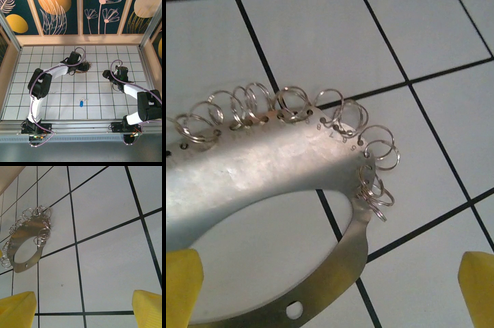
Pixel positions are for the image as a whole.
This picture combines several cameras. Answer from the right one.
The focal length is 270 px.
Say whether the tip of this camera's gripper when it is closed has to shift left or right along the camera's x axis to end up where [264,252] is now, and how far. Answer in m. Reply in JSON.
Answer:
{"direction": "left", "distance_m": 0.036}

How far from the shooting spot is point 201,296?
133 mm

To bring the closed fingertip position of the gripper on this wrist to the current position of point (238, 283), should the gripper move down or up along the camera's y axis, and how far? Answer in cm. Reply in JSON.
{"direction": "down", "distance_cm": 2.8}

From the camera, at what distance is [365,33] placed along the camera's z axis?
0.210 metres

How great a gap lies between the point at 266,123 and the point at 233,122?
0.019 metres

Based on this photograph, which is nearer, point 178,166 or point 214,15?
point 178,166

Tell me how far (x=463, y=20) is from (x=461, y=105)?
91mm

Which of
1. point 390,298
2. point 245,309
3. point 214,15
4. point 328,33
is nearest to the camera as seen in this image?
point 245,309

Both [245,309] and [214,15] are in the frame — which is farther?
[214,15]

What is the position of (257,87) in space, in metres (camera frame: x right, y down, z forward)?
(-0.047, -0.049, 0.173)

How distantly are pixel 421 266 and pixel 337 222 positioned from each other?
6.2 centimetres

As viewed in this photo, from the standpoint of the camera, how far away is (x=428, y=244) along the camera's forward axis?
6.92 inches

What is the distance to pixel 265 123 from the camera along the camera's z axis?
167 mm

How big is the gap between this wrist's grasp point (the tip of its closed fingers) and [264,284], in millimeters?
67

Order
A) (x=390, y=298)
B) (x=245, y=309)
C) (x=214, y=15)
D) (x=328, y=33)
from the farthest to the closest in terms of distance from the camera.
(x=328, y=33) → (x=214, y=15) → (x=390, y=298) → (x=245, y=309)

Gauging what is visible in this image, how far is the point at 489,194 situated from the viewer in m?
0.201

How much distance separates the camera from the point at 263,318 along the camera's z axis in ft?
0.452

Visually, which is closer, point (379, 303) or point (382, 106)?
point (379, 303)

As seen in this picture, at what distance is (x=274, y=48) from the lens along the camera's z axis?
0.184 metres

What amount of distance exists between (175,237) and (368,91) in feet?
0.499

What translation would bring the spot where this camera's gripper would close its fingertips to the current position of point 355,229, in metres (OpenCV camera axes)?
(0.015, 0.005, 0.071)

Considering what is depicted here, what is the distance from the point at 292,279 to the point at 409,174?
0.101 metres

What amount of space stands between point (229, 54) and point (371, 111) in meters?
0.102

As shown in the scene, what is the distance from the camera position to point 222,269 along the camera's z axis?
139 millimetres

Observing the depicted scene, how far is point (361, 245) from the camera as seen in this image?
0.534 ft

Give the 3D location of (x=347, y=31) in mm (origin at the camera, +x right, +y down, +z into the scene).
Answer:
(13, -101, 206)

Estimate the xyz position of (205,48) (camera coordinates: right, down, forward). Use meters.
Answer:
(-0.079, -0.074, 0.171)
